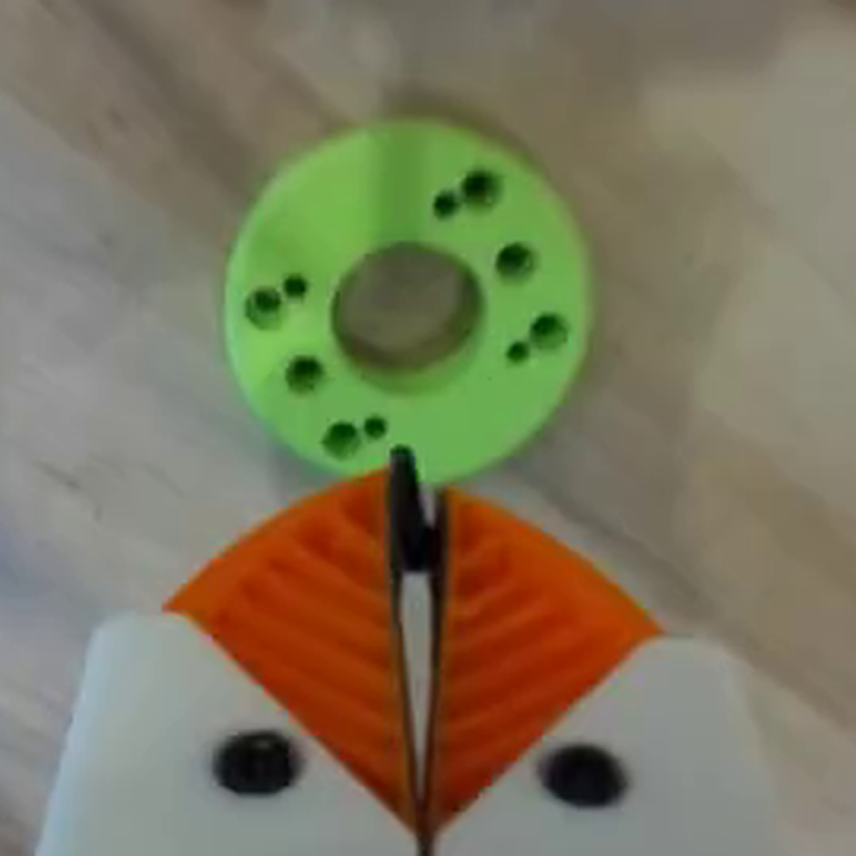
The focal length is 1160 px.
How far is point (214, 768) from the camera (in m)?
0.14
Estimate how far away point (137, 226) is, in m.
0.28
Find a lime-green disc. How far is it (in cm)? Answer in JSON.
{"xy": [407, 185], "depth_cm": 26.6}
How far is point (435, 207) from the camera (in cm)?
27.3
